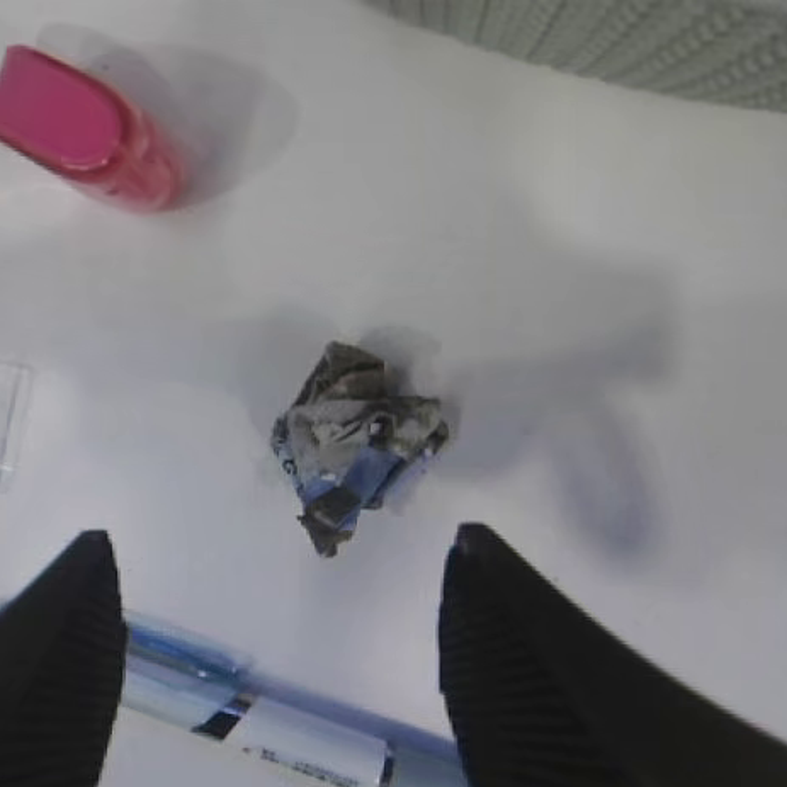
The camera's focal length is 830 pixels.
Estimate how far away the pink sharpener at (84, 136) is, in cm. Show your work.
True size: about 1.8 cm
Edge pixels: (62, 175), (112, 88)
Size in the image = sqrt((112 - 62)^2 + (175 - 88)^2) = 100 px
Depth = focal length * true size / size in the image = 830 * 1.8 / 100 = 14.9 cm
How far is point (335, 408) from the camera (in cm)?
16.4
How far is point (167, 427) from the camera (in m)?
0.19
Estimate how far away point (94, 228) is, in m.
0.19
